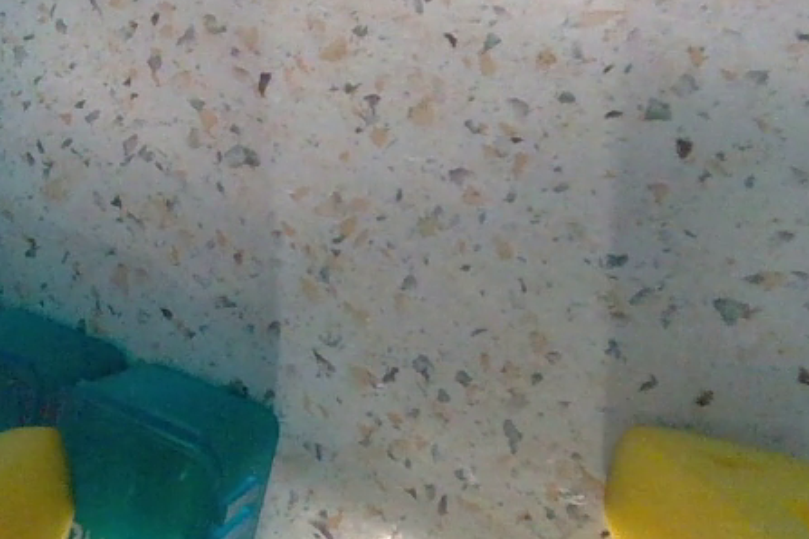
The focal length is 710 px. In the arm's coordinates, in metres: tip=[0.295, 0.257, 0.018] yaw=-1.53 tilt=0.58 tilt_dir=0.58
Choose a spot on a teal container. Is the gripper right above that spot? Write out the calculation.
Teal container: pixel (140, 480)
Spot straight below the gripper: (367, 436)
Error right in the image ≈ -0.025 m
Error up in the image ≈ -0.002 m
Image right, in the arm's axes = (cos(yaw), sin(yaw)) = (cos(-1.53), sin(-1.53)) = (0.041, -0.999)
Image up, in the arm's axes = (-sin(yaw), cos(yaw)) = (0.999, 0.041)
Move = error right × image right + error up × image up = -0.025 × (0.041, -0.999) + (-0.002) × (0.999, 0.041) = (-0.003, 0.025) m
Goal = tip + move = (0.295, 0.257) + (-0.003, 0.025) = (0.292, 0.282) m
Distance to move = √((-0.003)² + 0.025²) = 0.025 m
Lined up (within 0.02 m)? 0.025 ≥ 0.02, so no
